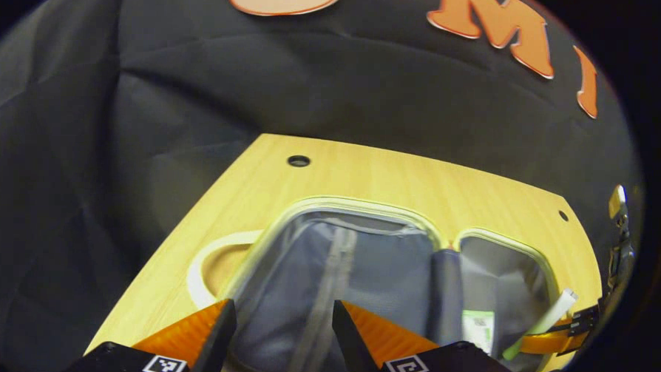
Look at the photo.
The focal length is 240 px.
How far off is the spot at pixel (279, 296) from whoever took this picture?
24.4 cm

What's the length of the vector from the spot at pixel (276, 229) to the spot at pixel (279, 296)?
10.0 cm

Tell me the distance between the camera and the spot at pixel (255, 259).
25.2 cm

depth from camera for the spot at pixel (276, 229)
30.0 cm

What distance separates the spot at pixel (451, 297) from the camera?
22.8 cm

